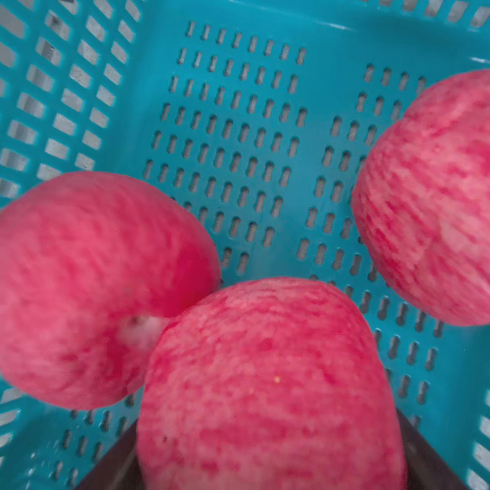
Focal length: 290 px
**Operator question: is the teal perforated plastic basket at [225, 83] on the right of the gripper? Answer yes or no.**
no

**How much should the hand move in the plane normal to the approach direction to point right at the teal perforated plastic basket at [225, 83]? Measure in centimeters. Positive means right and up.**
[-2.7, 8.8]

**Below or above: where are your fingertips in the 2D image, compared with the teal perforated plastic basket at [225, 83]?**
below

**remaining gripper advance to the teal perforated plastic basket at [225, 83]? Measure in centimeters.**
10.9

